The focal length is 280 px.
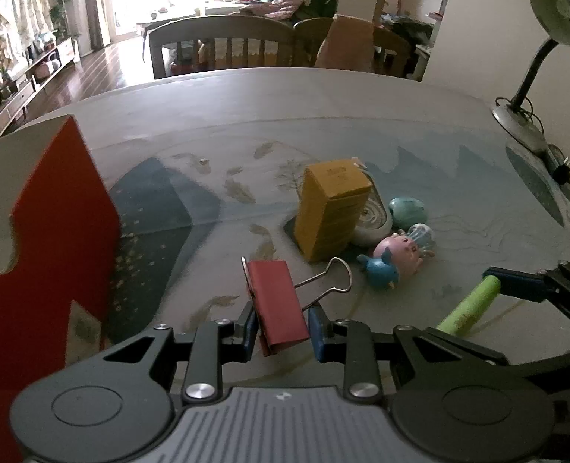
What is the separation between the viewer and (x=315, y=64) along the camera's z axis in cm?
83.0

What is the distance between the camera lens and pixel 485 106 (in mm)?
501

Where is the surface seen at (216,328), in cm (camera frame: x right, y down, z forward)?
(-2.7, 3.7, 10.1)

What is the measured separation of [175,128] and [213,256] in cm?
18.4

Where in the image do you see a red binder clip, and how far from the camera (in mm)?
(276, 304), 144 mm

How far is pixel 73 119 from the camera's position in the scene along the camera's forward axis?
0.127m

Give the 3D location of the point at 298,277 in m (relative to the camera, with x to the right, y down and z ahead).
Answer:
(0.009, 0.033, 0.194)

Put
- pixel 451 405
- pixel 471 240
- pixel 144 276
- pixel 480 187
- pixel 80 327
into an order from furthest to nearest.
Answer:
pixel 480 187 > pixel 471 240 > pixel 144 276 > pixel 80 327 > pixel 451 405

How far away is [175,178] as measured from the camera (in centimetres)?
24.3

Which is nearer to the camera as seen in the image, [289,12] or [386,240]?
[386,240]

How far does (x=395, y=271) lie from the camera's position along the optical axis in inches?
6.82

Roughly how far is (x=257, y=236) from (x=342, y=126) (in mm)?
193

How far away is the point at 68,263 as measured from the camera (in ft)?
0.402

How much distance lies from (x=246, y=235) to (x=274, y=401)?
16.5 centimetres

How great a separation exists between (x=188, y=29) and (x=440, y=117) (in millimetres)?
738

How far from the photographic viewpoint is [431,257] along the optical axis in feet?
0.709

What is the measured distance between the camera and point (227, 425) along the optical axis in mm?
45

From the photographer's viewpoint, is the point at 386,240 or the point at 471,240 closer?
the point at 386,240
